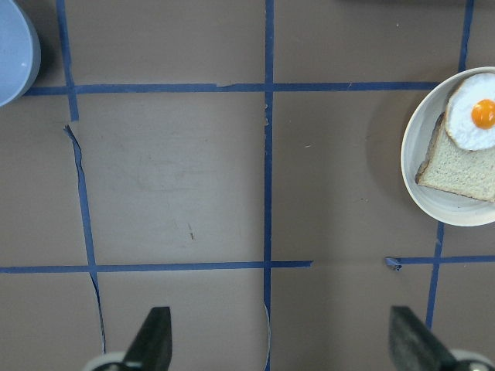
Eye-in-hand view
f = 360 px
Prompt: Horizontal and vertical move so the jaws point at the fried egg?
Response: right: 249 mm and up: 112 mm

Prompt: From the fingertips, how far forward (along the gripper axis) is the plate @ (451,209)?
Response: approximately 319 mm

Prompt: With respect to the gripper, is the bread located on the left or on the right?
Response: right

